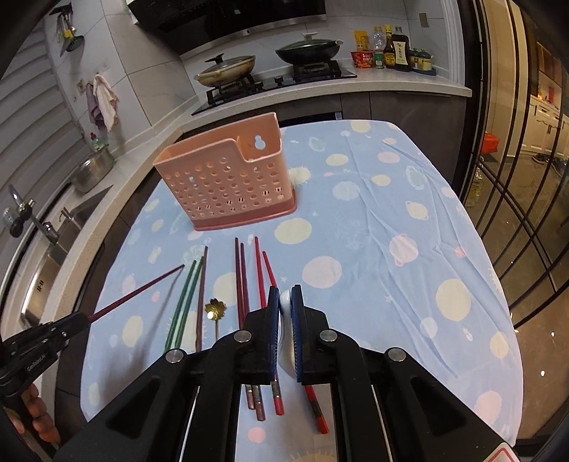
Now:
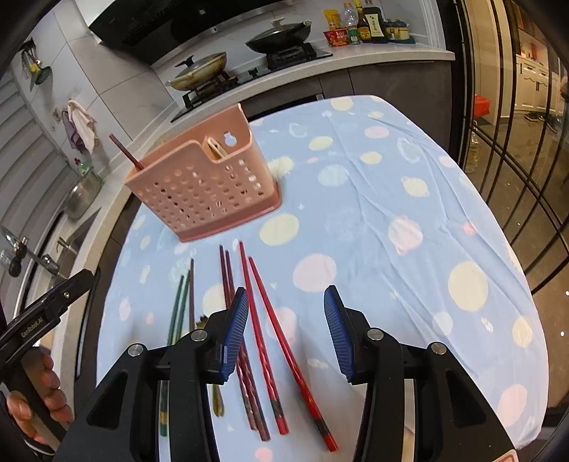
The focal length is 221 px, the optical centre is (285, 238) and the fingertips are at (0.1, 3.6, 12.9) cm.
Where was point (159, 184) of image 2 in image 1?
[189, 172]
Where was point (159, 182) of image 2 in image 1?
[189, 170]
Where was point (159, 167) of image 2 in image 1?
[193, 157]
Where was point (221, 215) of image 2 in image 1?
[240, 211]
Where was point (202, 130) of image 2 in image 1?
[235, 130]
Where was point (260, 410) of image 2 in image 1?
[259, 390]
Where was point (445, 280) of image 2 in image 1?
[433, 292]
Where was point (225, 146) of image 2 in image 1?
[254, 149]
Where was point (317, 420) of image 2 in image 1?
[312, 402]
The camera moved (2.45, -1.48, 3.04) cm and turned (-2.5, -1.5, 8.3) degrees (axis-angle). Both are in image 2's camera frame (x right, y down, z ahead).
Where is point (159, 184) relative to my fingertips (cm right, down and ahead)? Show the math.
Same point in image 1: (189, 172)
Lens distortion: too large to triangulate
Depth ≈ 24.3 cm
Right of the camera ≈ -16.2 cm
Down from the camera ≈ -7.0 cm
From the fingertips = (right, down, depth) - fingertips = (-16.2, -7.0, 24.3) - (0.1, 3.6, 12.9) = (-16.3, -10.6, 11.4) cm
Between the fingers? no
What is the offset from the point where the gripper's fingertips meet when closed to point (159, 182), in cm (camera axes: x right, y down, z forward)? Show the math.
Same point in image 1: (189, 170)
Lens distortion: too large to triangulate
Depth ≈ 24.0 cm
Right of the camera ≈ -16.1 cm
Down from the camera ≈ -7.2 cm
From the fingertips = (right, down, depth) - fingertips = (-16.1, -7.2, 24.0) - (0.1, 3.6, 12.9) = (-16.2, -10.8, 11.1) cm
Between the fingers? no
